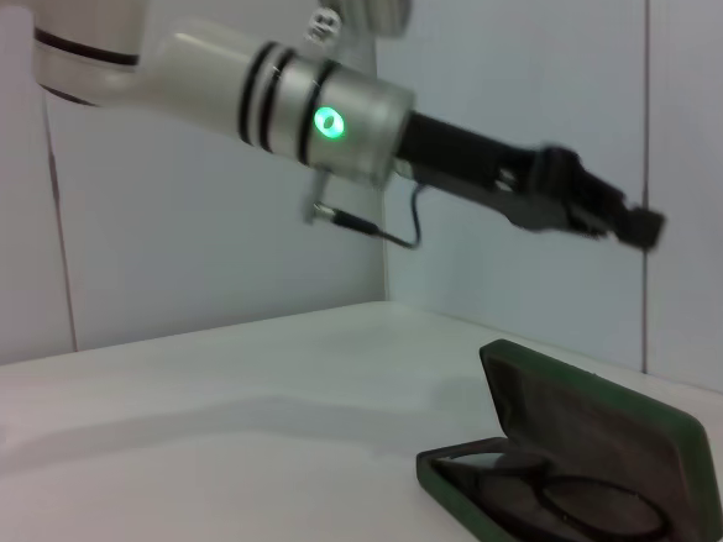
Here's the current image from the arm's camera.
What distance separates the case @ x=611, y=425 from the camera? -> 348 mm
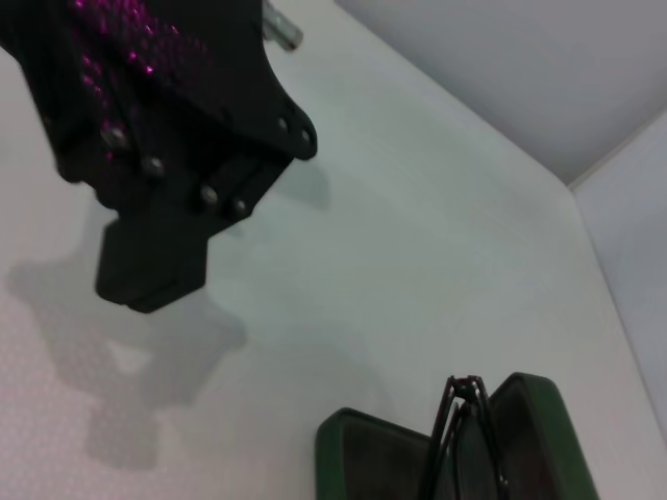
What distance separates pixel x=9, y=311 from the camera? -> 201 mm
